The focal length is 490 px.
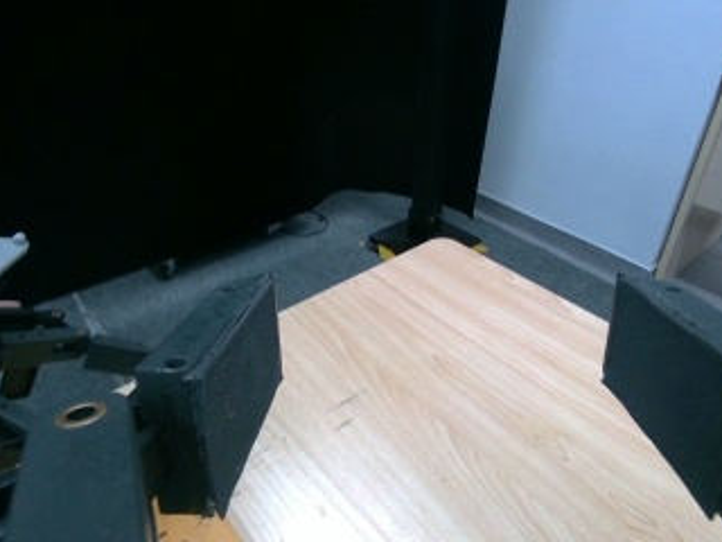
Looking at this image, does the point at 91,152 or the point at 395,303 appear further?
the point at 91,152

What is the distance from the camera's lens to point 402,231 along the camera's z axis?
6.040ft

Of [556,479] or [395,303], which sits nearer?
[556,479]

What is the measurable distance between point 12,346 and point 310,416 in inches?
8.79

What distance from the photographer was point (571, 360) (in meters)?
0.475

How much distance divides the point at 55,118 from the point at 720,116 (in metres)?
1.660

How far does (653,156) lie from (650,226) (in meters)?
0.220

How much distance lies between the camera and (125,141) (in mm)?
1335

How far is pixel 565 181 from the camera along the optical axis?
5.331 ft

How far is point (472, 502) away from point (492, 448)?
0.053 meters

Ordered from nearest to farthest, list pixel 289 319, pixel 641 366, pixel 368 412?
1. pixel 641 366
2. pixel 368 412
3. pixel 289 319

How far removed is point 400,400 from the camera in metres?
0.444

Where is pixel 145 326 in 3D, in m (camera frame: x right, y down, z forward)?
(-0.623, 0.161, 1.482)

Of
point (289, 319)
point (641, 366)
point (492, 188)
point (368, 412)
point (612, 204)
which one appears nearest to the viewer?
point (641, 366)

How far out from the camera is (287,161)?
165.5 centimetres

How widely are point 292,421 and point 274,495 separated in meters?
0.069

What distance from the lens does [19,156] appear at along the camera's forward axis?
3.989 feet

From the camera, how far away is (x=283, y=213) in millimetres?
1746

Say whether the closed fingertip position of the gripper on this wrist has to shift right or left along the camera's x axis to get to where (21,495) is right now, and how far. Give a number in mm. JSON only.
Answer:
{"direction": "left", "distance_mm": 53}

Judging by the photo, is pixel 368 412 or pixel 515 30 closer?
pixel 368 412

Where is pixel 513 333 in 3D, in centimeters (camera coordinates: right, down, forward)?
(16.3, 6.6, 51.1)

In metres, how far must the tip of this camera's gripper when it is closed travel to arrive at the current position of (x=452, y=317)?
0.435

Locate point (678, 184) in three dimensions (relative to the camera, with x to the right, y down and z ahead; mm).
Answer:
(913, -250, 1331)

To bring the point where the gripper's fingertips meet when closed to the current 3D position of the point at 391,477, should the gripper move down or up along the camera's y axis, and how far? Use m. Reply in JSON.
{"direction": "down", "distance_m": 0.155}

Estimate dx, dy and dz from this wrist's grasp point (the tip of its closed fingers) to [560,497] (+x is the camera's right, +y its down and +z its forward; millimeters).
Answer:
(133, 165, 246)

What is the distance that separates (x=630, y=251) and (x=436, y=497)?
145.1 cm

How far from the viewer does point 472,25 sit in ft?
4.485
